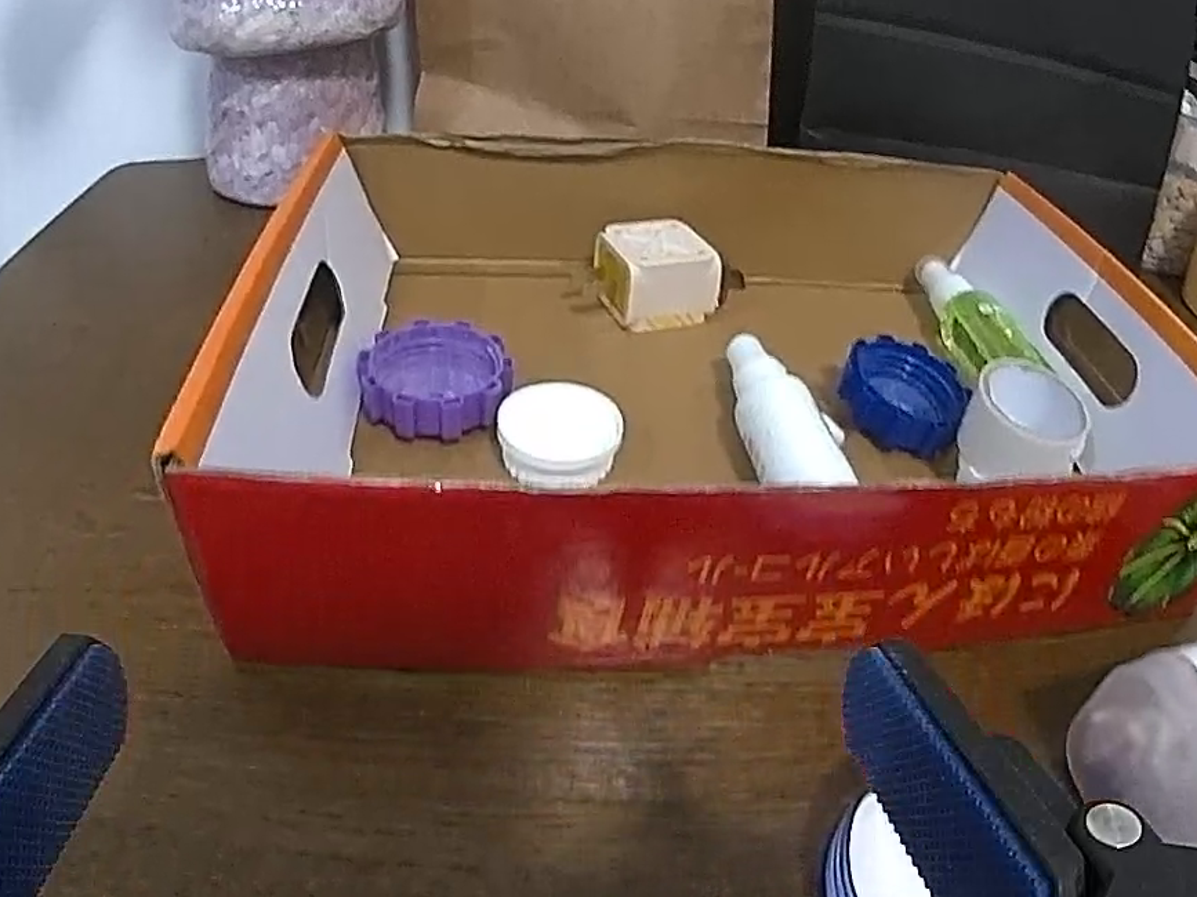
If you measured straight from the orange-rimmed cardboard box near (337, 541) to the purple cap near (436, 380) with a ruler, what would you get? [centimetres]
11.3 cm
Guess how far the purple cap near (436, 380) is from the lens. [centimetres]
28.8 cm
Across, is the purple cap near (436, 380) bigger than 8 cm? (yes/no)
no
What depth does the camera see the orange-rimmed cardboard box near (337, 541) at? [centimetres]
18.2 cm
